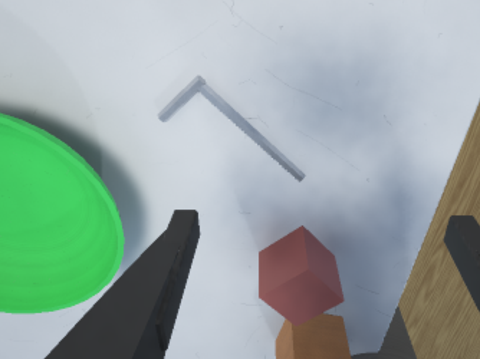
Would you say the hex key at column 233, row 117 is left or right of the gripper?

Left, I think.

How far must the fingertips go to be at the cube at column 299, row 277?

About 11.7 cm.

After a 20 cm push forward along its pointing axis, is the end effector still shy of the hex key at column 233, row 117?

Nope.

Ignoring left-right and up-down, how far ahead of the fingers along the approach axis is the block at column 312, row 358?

The block at column 312, row 358 is 7.2 cm ahead.

